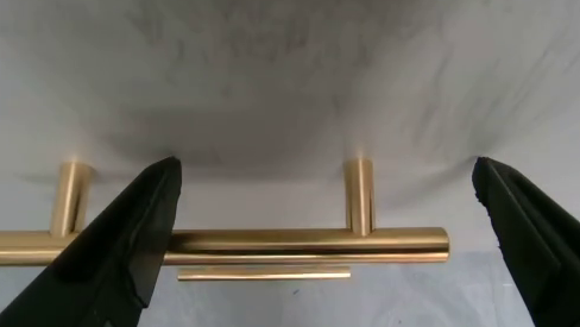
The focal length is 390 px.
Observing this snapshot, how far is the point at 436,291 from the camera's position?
459 mm

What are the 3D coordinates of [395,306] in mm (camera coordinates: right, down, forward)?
(125, 170, 454)

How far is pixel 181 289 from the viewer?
0.47 m

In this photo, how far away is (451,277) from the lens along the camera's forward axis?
46.5 cm

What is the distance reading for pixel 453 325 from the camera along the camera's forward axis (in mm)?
448

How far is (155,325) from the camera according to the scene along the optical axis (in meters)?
0.45

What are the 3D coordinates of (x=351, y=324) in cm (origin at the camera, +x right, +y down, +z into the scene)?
(7.2, 18.9, 44.9)

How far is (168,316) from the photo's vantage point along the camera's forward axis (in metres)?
0.46

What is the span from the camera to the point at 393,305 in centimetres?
45.4

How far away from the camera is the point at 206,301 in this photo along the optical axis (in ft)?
1.52

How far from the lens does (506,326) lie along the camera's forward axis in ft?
1.47

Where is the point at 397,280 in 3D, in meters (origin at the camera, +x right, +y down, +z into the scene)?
(0.131, 0.142, 0.465)
